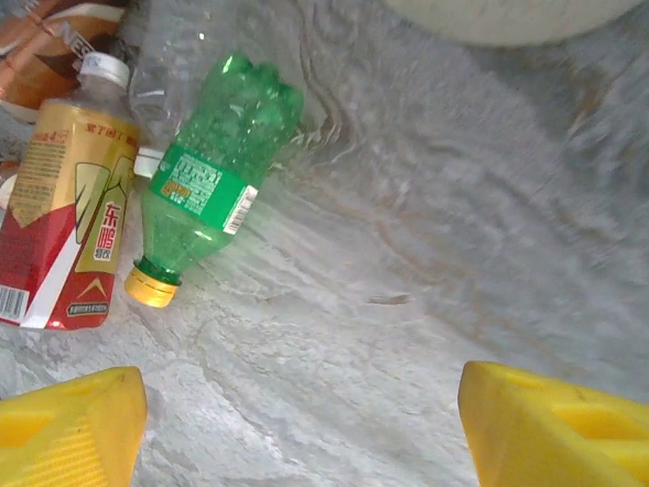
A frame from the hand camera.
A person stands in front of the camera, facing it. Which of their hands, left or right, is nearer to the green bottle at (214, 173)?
Right.
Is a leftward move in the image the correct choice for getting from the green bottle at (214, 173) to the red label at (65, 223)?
Yes.
